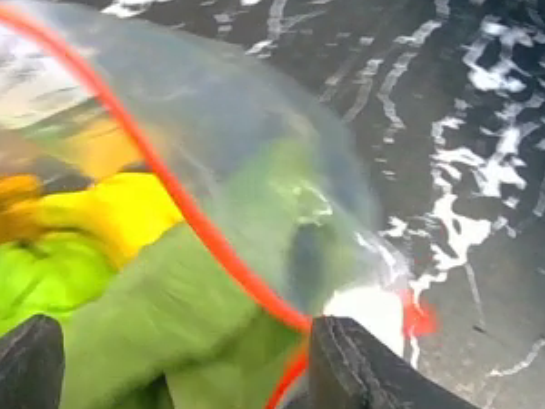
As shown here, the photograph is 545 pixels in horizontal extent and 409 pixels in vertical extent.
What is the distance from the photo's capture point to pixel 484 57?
0.417m

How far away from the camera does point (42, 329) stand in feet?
0.430

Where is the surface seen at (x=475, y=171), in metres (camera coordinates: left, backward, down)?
(-0.099, -0.397, -0.016)

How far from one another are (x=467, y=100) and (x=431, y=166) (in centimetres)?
4.0

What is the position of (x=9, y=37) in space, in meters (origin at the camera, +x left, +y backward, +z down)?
(0.050, -0.148, -0.032)

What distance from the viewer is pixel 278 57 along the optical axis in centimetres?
42.9

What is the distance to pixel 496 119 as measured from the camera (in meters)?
0.405

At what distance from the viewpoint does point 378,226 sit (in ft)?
1.284

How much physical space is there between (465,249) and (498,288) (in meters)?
0.023

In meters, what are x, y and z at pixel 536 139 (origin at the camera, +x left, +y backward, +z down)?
(-0.130, -0.400, -0.032)

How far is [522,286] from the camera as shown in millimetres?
375

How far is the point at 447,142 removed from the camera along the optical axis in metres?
0.403

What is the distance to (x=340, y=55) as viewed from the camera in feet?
1.395

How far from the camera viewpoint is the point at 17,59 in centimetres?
15.0
